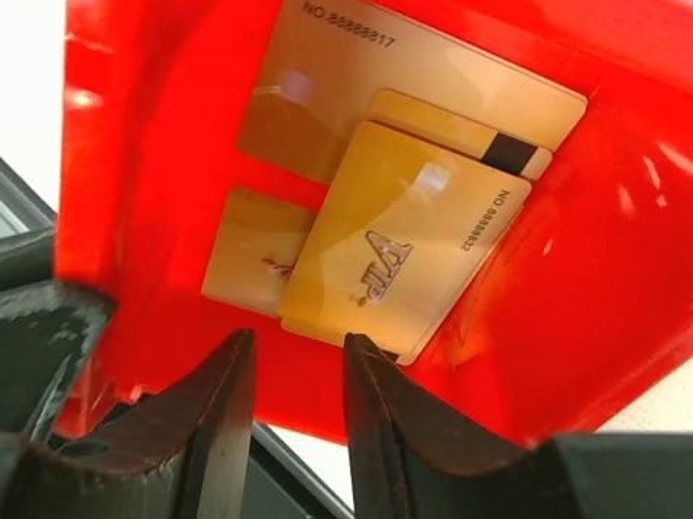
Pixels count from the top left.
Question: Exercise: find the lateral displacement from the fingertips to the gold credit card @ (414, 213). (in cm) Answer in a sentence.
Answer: Relative to the jaws, the side-to-side position of the gold credit card @ (414, 213) is 3.4 centimeters right.

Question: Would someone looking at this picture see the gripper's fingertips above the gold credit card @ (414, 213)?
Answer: No.

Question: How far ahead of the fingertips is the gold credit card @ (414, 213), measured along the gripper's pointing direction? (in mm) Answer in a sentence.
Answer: Looking down the gripper's axis, the fingertips are behind the gold credit card @ (414, 213) by 41 millimeters.

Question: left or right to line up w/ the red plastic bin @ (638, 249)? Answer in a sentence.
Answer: The red plastic bin @ (638, 249) lies to the gripper's right.

